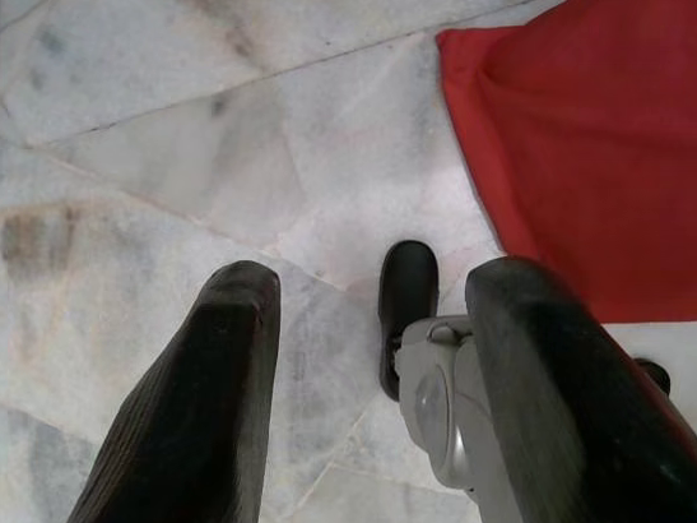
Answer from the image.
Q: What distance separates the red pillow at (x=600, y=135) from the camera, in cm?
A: Approximately 47.4 centimeters
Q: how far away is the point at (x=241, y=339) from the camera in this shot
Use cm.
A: Approximately 6.7 centimeters
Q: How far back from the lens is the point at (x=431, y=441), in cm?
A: Approximately 31.2 centimeters
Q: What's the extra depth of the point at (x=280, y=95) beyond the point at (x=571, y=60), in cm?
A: Approximately 13.7 centimeters
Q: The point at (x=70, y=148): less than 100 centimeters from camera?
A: Yes
